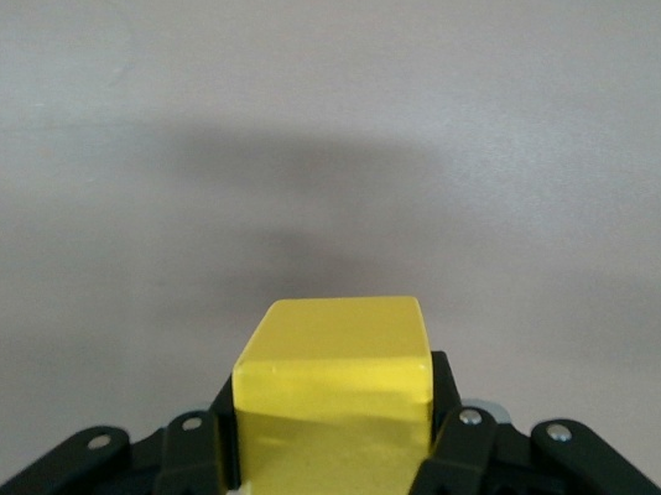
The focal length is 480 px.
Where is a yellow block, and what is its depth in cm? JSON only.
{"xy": [332, 374], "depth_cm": 11.6}
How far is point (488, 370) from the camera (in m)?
0.307
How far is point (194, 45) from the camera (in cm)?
29.9
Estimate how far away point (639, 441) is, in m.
0.305
